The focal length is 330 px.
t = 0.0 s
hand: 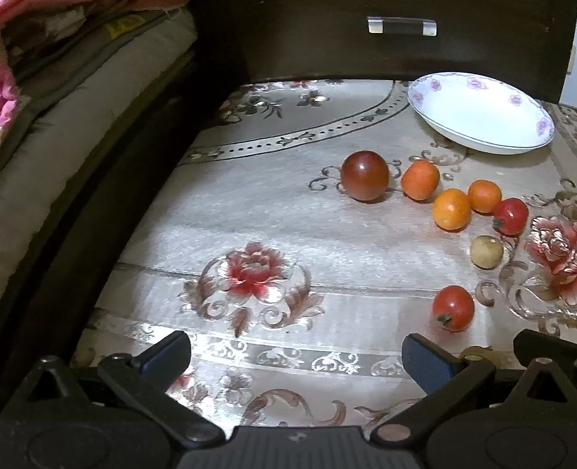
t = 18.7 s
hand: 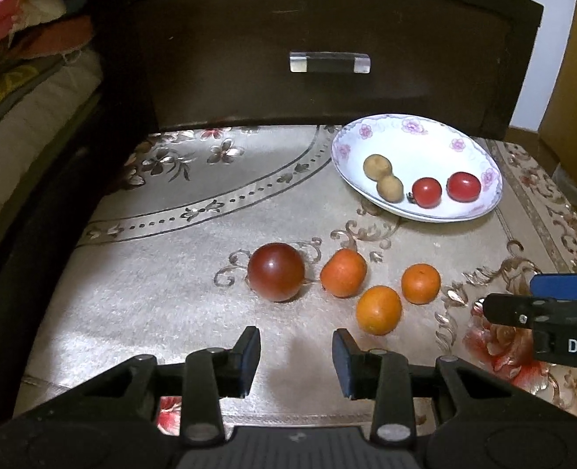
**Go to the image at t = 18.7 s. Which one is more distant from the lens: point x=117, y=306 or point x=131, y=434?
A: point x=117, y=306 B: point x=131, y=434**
A

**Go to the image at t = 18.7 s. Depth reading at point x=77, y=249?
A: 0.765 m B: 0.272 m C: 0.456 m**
B

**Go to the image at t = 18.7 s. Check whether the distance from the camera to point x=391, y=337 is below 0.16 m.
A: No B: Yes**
A

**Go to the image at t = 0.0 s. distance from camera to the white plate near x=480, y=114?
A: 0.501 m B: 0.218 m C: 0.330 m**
C

